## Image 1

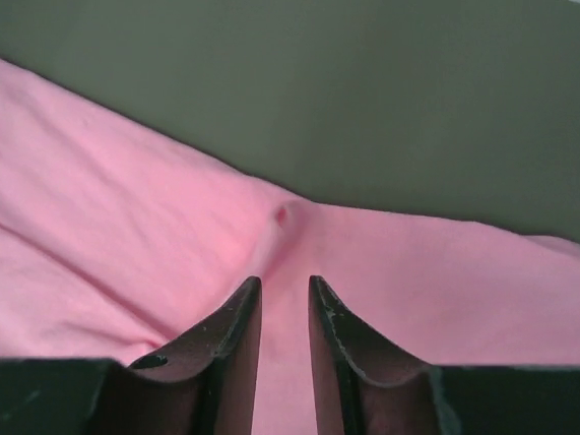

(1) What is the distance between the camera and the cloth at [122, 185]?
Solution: Roughly 25.9 cm.
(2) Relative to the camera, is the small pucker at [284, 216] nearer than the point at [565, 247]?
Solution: No.
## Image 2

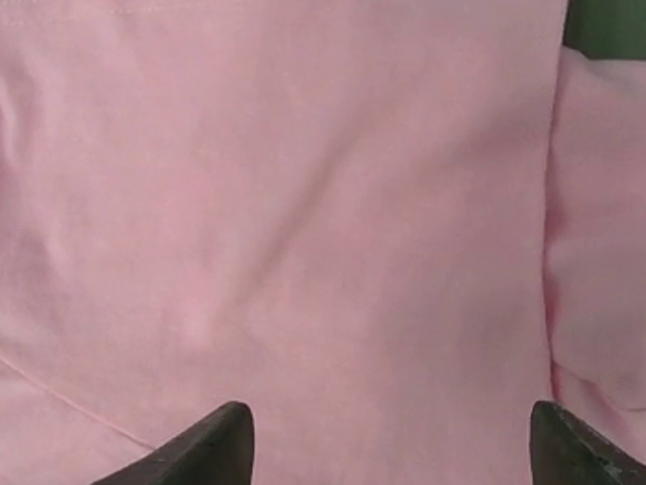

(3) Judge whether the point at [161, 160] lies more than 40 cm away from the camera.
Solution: No.
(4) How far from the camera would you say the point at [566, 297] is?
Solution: Roughly 18.9 cm.
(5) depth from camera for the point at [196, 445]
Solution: Roughly 11.4 cm.
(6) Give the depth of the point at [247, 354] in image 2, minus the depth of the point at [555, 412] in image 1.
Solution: 18.9 cm.
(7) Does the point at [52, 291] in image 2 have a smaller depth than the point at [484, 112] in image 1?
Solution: No.
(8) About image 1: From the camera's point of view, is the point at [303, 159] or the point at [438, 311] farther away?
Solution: The point at [303, 159].
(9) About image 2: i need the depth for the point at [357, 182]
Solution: Roughly 20.6 cm.
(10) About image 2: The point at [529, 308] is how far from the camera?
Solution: Roughly 19.1 cm.
